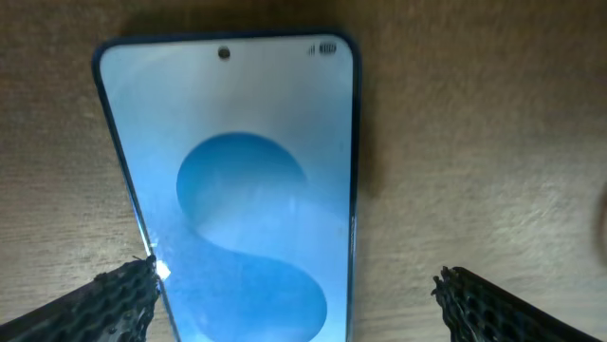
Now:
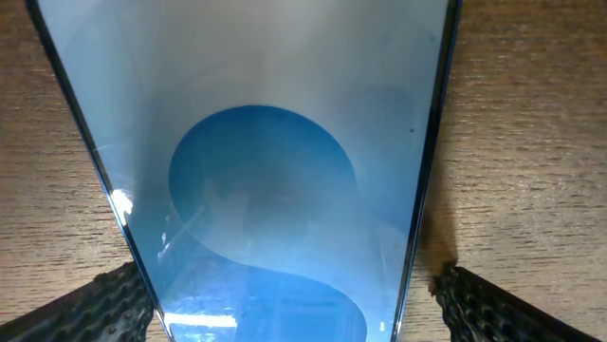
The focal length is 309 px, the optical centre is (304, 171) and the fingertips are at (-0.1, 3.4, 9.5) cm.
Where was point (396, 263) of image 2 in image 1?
[342, 244]
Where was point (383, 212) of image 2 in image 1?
[329, 205]
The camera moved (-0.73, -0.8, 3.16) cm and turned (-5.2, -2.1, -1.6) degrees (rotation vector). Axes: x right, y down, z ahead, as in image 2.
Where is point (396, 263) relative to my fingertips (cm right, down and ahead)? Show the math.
Same point in image 1: (342, 244)
Lens distortion: small
Corrected for the turn = (342, 244) rotated by (5.2, 2.1, 1.6) degrees = (351, 216)
Disparity in y = 216 - 263 = -47 px
Pixels from centre = 216 - 171 = 45 px
Depth = (focal length · move down - pixels from centre · move ahead) / disparity = (309 · (-0.8) - 45 · 3.16) / (-47) = (-247.2 - 142.2) / (-47) = -389.4 / (-47) = 8.3 cm
Right of the camera = (x - centre x) · depth / focal length = (396 - 304) · 8.3 / 309 = 2.5 cm
Down from the camera = (y - centre y) · depth / focal length = (263 - 171) · 8.3 / 309 = 2.5 cm
From the fingertips = (right, down, depth) - fingertips = (2.5, 2.5, 8.3) - (-0.1, 3.4, 9.5) = (2.6, -0.9, -1.2) cm
Is that point where the fingertips would close? maybe
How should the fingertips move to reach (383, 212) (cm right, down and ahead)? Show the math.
Same point in image 1: (329, 205)
Lens distortion: small
Corrected for the turn = (329, 205) rotated by (5.2, 2.1, 1.6) degrees = (340, 178)
Disparity in x = 340 - 383 = -43 px
Pixels from centre = 340 - 304 = 36 px
Depth = (focal length · move right - pixels from centre · move ahead) / disparity = (309 · (-0.73) - 36 · 3.16) / (-43) = (-225.57 - 113.76) / (-43) = -339.33 / (-43) = 7.9 cm
Right of the camera = (x - centre x) · depth / focal length = (383 - 304) · 7.9 / 309 = 2.0 cm
Down from the camera = (y - centre y) · depth / focal length = (212 - 171) · 7.9 / 309 = 1.0 cm
From the fingertips = (right, down, depth) - fingertips = (2.0, 1.0, 7.9) - (-0.1, 3.4, 9.5) = (2.1, -2.4, -1.6) cm
Is that point where the fingertips would close? no
